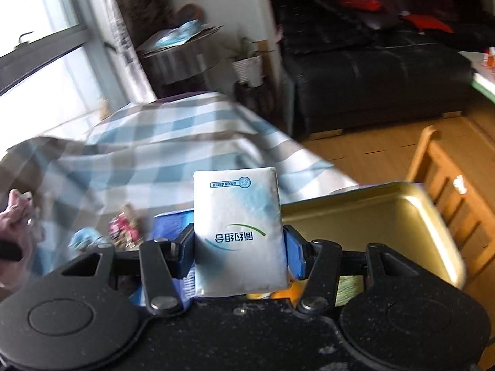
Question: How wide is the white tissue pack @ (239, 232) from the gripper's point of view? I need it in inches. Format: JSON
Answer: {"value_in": 1.7}

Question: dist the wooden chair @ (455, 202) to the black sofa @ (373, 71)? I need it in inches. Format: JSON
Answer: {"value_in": 31.3}

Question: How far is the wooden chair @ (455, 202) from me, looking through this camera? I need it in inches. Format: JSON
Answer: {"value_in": 10.7}

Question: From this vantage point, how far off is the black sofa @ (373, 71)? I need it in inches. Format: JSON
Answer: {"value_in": 35.2}

